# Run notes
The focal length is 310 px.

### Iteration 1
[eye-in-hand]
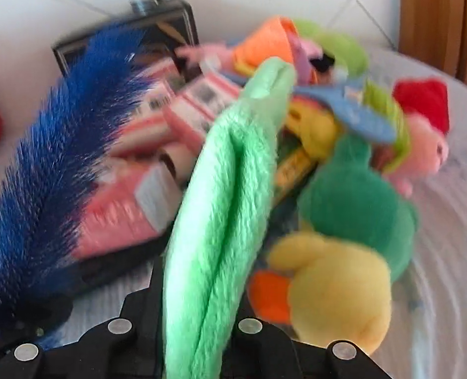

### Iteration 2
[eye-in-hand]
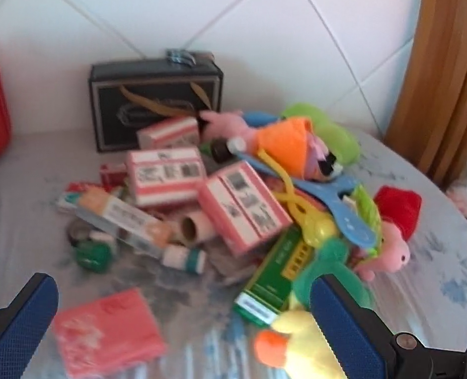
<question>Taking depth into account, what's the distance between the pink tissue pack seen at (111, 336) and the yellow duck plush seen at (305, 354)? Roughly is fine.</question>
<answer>21 cm.</answer>
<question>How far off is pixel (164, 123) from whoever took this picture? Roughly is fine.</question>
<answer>60 cm.</answer>
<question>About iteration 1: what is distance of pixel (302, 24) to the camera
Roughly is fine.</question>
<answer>55 cm.</answer>
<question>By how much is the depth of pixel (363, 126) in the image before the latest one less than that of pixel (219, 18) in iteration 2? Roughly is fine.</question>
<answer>38 cm.</answer>
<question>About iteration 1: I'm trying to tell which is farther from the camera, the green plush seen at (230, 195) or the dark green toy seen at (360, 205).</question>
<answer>The dark green toy.</answer>
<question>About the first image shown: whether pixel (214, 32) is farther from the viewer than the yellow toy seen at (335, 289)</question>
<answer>Yes.</answer>
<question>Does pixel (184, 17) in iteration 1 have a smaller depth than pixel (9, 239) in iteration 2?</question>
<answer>No.</answer>
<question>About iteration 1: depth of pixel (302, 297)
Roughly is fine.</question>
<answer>19 cm.</answer>
